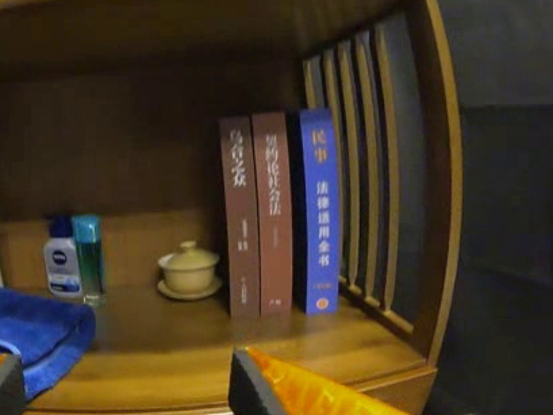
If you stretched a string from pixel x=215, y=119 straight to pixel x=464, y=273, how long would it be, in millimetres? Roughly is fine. 686 millimetres.
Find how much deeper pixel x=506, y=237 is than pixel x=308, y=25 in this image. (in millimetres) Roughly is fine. 421 millimetres.
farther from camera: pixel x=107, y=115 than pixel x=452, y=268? Yes.
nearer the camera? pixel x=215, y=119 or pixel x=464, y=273 Pixel x=215, y=119.
